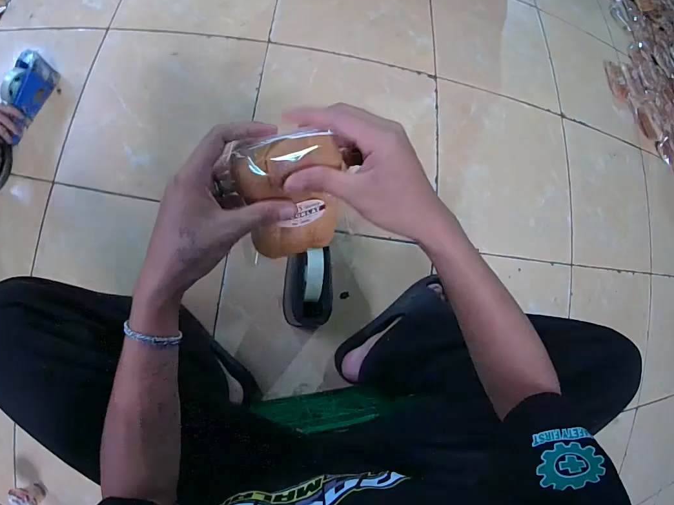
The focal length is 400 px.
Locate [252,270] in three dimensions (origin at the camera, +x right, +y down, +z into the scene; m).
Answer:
(-0.152, 0.035, 0.710)

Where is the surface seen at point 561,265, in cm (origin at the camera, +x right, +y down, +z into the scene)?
(56.4, 5.0, 87.7)

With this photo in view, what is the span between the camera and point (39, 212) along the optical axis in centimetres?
63.6

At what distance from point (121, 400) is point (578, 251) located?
3.336ft

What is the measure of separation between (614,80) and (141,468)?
1538 mm

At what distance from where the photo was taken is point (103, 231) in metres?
0.649

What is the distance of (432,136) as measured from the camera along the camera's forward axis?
2.744 ft

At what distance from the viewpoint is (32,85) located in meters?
0.587

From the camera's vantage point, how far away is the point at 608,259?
0.911 metres

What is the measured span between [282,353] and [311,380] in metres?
0.075

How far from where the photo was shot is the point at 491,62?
90.8 cm

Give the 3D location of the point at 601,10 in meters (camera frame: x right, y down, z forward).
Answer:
(1.136, -0.893, 1.113)

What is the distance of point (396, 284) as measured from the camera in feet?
2.526

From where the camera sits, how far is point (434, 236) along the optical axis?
32.6 centimetres

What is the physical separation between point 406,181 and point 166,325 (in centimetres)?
22.0

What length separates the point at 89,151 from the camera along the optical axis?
0.667 metres
